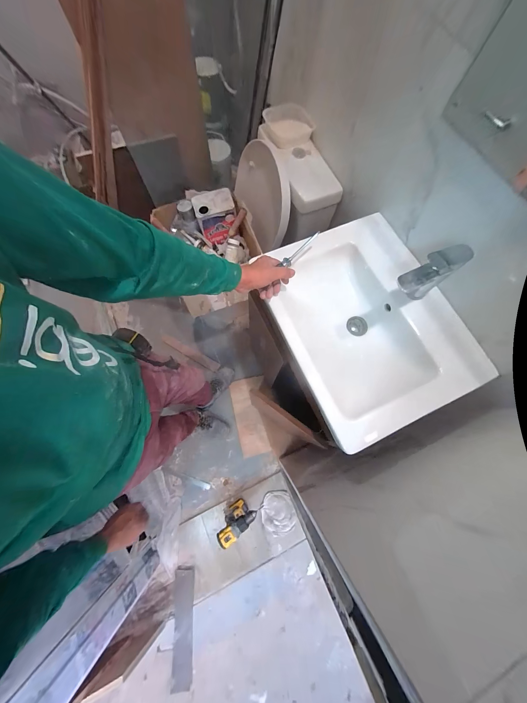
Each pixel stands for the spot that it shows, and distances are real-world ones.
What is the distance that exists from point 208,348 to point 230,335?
0.152 meters

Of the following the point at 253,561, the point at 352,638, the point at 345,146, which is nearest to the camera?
the point at 352,638

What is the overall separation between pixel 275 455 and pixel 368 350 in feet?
2.717

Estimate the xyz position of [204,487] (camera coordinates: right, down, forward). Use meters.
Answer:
(-0.306, 0.700, 1.199)

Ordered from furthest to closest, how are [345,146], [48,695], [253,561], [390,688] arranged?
[253,561] → [345,146] → [48,695] → [390,688]

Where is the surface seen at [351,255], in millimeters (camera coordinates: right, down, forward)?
(244, -267, 646)

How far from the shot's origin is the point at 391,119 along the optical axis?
656mm

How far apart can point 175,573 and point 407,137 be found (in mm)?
1846

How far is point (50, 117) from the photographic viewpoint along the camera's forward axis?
1.246 m

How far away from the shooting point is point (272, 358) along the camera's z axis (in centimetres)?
129.7

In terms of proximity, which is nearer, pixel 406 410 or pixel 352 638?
pixel 352 638

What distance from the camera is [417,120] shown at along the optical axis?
620mm

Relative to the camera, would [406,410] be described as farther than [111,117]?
No

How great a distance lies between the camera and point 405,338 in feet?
2.056

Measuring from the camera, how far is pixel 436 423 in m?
0.658

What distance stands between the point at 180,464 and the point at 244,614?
68.5 cm

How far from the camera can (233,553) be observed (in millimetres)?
1100

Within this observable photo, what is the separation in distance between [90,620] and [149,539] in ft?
1.200

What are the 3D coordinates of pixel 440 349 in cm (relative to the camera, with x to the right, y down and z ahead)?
(46.5, -0.5, 61.0)

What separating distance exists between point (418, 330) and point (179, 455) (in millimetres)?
1198

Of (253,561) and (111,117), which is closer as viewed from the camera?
(111,117)

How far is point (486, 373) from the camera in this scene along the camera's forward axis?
22.22 inches

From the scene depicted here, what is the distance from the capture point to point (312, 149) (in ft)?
2.640
